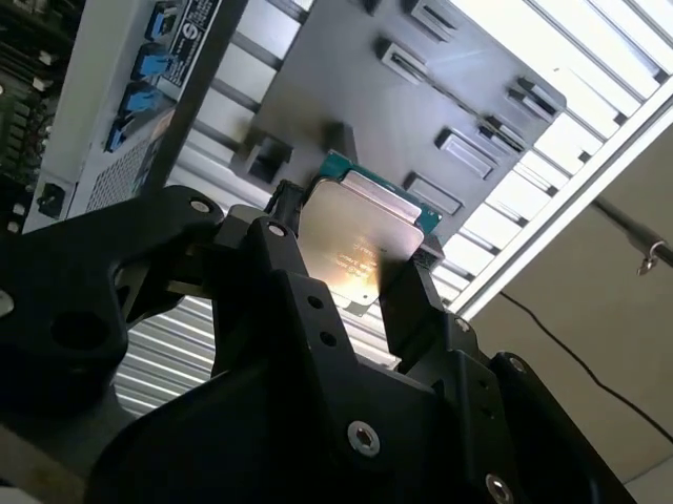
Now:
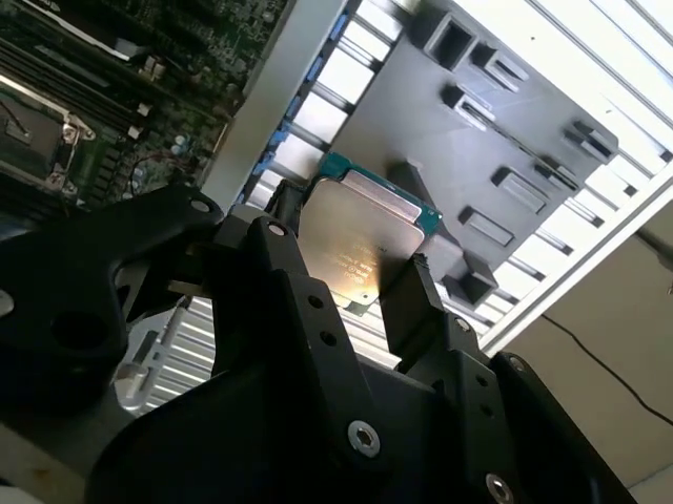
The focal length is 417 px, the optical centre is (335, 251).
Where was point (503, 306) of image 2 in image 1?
[459, 282]
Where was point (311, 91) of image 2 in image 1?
[231, 42]
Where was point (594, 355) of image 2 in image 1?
[583, 350]
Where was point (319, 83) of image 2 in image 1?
[238, 33]
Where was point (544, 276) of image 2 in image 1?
[499, 250]
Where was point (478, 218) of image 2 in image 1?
[422, 185]
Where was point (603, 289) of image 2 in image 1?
[590, 282]
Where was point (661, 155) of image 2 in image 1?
[615, 118]
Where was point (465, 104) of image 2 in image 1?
[396, 56]
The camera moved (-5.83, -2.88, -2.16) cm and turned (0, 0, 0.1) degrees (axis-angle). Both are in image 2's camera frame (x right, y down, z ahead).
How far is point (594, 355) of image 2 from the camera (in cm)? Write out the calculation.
Same point in image 1: (583, 350)
Lens distortion: small
With the camera's turn undone = (583, 350) rotated by (0, 0, -0.1) degrees = (583, 350)
Shift in x = 583 − 594 = -11 px
Pixels from centre = 583 − 335 = 248 px
Depth = (focal length × move right − pixels from centre × move ahead) ÷ shift = (417 × (-5.83) − 248 × (-2.16)) ÷ (-11) = (-2431.11 − (-535.68)) ÷ (-11) = -1895.43 ÷ (-11) = 172.3 cm
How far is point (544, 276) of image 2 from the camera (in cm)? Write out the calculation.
Same point in image 1: (499, 250)
Lens distortion: small
With the camera's turn undone = (499, 250) rotated by (0, 0, -0.1) degrees = (499, 250)
Shift in x = 499 − 544 = -45 px
Pixels from centre = 499 − 335 = 164 px
Depth = (focal length × move right − pixels from centre × move ahead) ÷ shift = (417 × (-5.83) − 164 × (-2.16)) ÷ (-45) = (-2431.11 − (-354.24)) ÷ (-45) = -2076.87 ÷ (-45) = 46.2 cm
